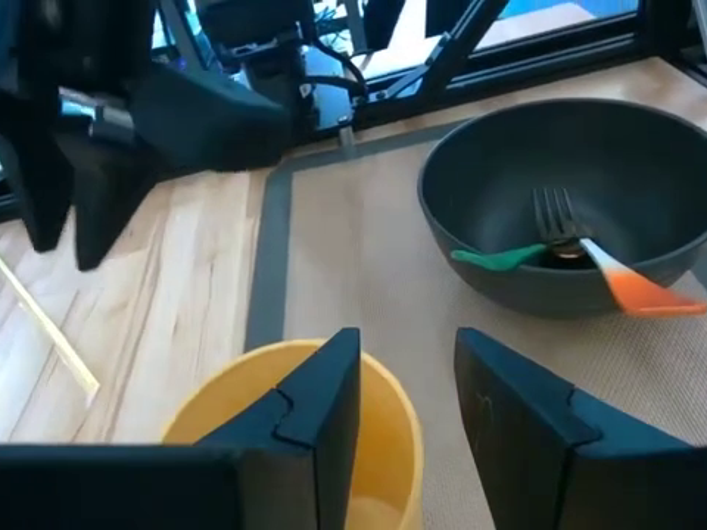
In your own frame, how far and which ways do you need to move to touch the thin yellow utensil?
21.9 cm left, 11.7 cm down and 19.4 cm forward, gripper frame.
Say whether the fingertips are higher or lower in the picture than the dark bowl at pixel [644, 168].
The fingertips are lower in the picture.
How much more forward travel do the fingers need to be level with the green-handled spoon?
9.7 cm or so.
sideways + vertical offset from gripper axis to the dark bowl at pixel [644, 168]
14.8 cm right and 1.7 cm up, then it's aligned.
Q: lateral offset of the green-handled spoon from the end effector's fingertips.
4.7 cm right, roughly.
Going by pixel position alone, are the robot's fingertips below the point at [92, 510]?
No.
